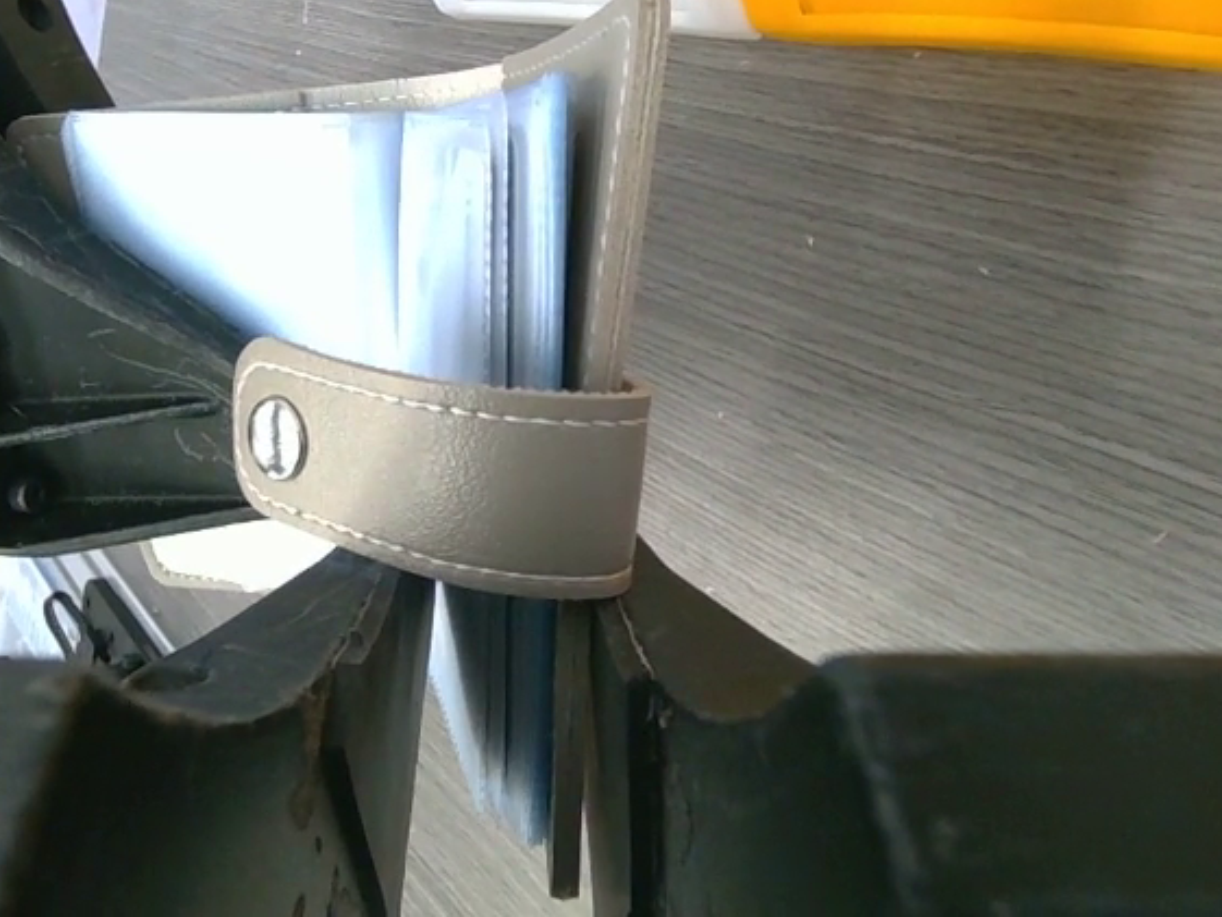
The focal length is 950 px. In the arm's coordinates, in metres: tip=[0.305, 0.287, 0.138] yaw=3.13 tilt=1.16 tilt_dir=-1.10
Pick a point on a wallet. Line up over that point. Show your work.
Wallet: pixel (462, 480)
Going straight down, the gripper lands at: (861, 487)
Gap right in the image ≈ 0.040 m, after correcting for the viewing angle (in raw pixels, the point is left of the landing spot)
Gap up in the image ≈ 0.005 m
Image right, in the arm's axes = (cos(yaw), sin(yaw)) = (cos(3.13), sin(3.13)) = (-1.000, 0.012)
Image up, in the arm's axes = (-sin(yaw), cos(yaw)) = (-0.012, -1.000)
Move = gap right × image right + gap up × image up = 0.040 × (-1.000, 0.012) + 0.005 × (-0.012, -1.000) = (-0.040, -0.005) m
Target = tip + move = (0.305, 0.287) + (-0.040, -0.005) = (0.265, 0.282) m
Distance to move = √((-0.040)² + (-0.005)²) = 0.040 m
Lined up before the move (within 0.02 m)? 0.040 ≥ 0.02, so no
